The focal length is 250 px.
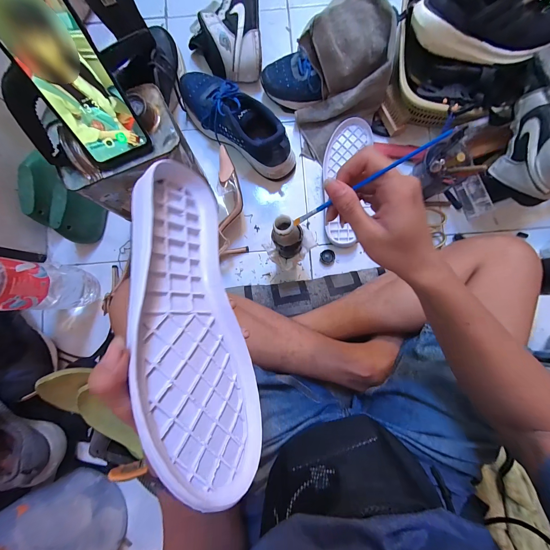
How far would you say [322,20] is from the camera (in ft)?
1.459

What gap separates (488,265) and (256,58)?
60.0 centimetres

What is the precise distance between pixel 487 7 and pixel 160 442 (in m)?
0.737

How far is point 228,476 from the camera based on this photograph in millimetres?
189

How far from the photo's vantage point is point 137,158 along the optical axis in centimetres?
33.8

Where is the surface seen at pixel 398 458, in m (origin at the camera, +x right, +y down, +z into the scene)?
(0.162, 0.240, 0.325)

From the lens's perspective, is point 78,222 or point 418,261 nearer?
point 418,261

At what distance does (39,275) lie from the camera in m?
0.411

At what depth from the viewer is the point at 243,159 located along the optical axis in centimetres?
56.6

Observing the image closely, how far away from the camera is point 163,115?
1.112 feet

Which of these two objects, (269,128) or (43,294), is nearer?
(43,294)

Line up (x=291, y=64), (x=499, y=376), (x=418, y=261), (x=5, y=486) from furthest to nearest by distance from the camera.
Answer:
(x=291, y=64) → (x=5, y=486) → (x=499, y=376) → (x=418, y=261)

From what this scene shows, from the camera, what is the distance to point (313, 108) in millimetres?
550

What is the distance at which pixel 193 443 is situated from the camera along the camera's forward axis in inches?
7.05

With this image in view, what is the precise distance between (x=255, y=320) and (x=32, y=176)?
0.508 metres

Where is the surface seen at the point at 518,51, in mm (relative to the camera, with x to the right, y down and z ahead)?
(433, -397, 441)

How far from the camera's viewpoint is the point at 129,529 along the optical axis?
50.9 cm

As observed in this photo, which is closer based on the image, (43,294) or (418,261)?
(418,261)

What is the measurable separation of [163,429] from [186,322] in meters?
0.076

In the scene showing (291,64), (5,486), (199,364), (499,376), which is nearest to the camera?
(199,364)

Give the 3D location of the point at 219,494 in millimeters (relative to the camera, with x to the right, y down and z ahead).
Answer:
(-40, 156, 177)

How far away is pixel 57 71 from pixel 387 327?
1.789 ft

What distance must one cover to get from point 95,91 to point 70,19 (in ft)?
0.187
